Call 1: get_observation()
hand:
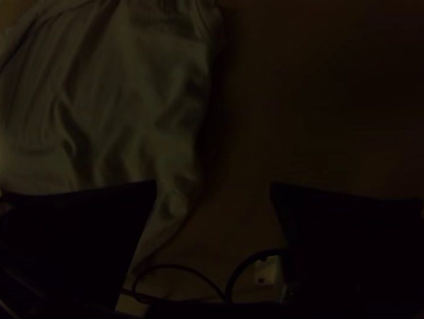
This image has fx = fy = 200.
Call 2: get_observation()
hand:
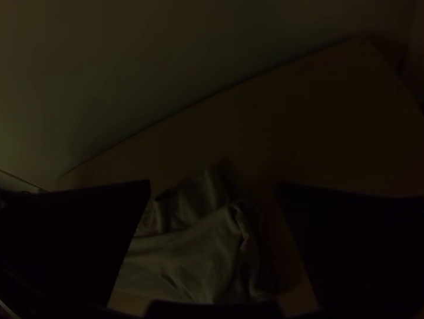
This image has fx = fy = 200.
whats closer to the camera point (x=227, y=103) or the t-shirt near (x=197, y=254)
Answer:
the t-shirt near (x=197, y=254)
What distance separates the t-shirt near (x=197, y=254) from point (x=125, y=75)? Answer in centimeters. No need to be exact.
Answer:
36 cm
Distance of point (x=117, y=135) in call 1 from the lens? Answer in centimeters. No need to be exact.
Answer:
21 cm
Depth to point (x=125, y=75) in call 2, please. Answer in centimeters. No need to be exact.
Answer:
36 cm
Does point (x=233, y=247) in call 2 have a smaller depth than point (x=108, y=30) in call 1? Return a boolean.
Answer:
false
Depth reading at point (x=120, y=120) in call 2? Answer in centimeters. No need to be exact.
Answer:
48 cm
